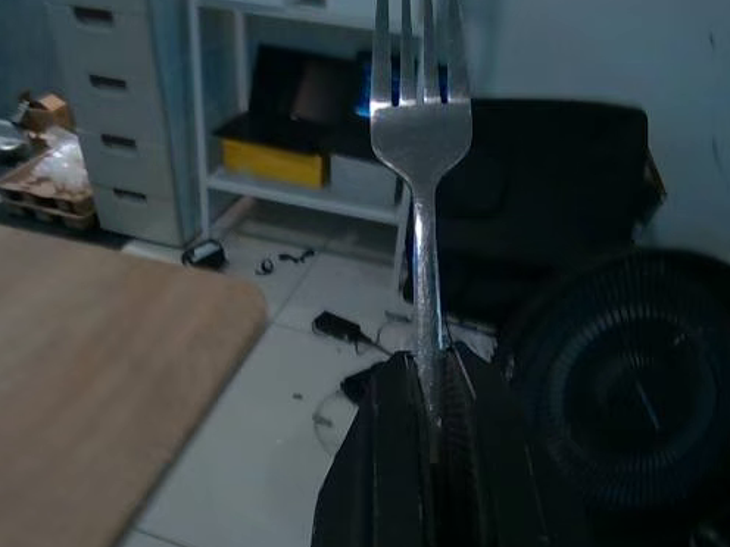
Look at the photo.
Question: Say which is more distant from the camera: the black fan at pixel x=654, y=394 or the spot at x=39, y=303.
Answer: black fan at pixel x=654, y=394

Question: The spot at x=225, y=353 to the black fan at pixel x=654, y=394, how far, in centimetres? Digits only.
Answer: 53.7

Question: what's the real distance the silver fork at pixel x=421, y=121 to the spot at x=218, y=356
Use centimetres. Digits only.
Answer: 16.5

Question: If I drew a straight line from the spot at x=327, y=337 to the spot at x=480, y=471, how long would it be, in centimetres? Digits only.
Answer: 125.0

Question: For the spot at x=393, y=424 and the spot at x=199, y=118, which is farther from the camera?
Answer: spot at x=199, y=118

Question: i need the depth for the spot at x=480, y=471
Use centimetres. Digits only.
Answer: 7.3

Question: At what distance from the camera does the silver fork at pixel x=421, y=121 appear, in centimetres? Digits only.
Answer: 13.4

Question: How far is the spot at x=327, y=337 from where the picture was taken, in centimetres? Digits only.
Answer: 131.4

